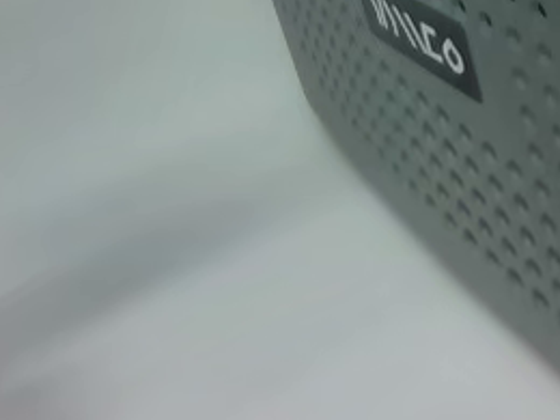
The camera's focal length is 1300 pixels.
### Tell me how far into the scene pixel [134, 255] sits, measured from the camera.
44.7 centimeters.

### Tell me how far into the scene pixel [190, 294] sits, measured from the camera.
42.4 centimeters.

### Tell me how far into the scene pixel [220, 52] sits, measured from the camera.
53.5 centimeters.

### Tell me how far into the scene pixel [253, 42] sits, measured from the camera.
53.4 centimeters.

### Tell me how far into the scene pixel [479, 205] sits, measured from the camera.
33.6 centimeters.

